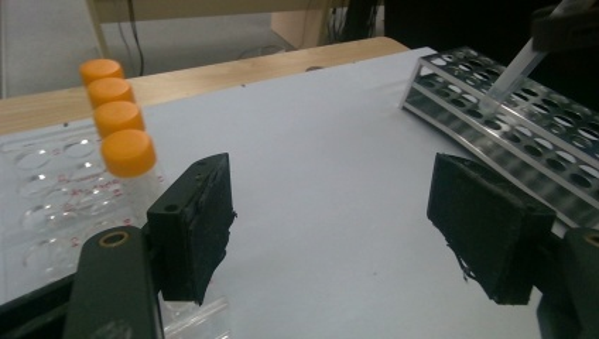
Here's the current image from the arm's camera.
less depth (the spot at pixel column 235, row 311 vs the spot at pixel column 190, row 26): spot at pixel column 235, row 311
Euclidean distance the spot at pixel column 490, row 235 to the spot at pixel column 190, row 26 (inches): 96.0
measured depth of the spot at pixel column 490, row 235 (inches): 3.0
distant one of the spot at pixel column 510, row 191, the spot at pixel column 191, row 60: spot at pixel column 191, row 60
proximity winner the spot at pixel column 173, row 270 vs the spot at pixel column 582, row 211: spot at pixel column 173, row 270
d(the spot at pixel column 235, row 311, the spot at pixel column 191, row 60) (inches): 73.0
